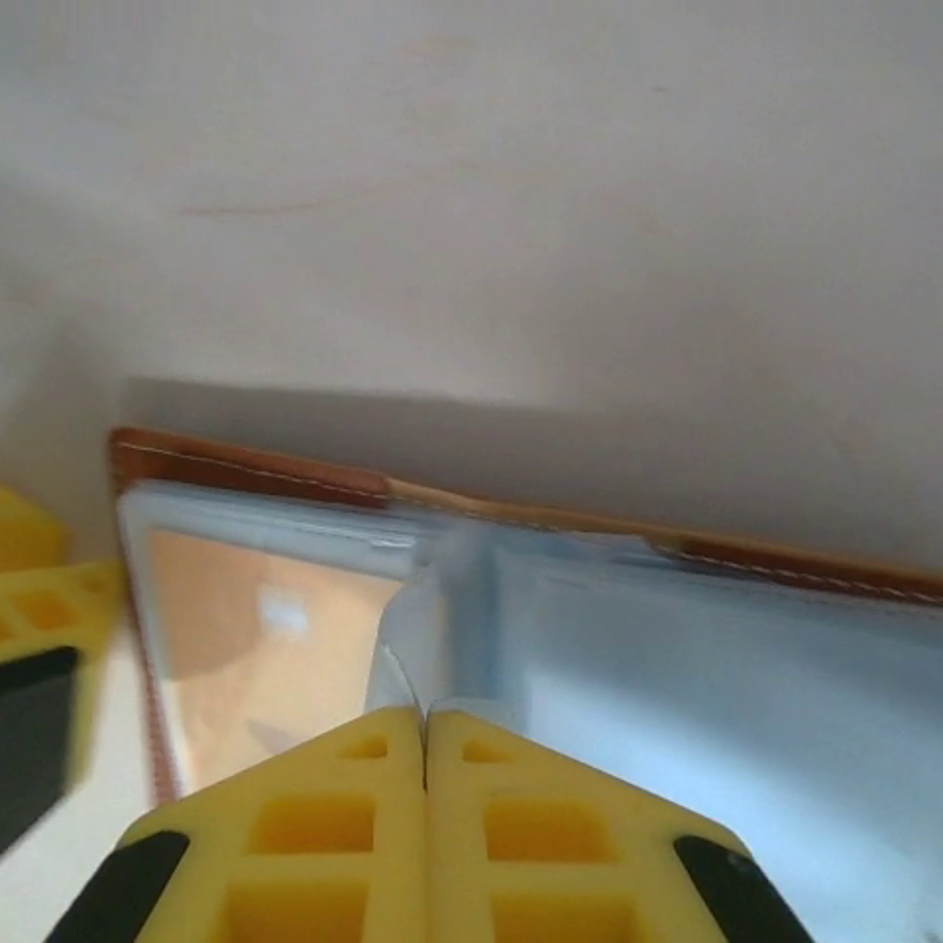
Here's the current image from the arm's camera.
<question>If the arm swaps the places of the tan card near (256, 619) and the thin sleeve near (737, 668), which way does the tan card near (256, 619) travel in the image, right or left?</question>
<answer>right</answer>
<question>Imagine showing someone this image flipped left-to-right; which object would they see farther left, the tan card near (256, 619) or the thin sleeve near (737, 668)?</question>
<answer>the thin sleeve</answer>
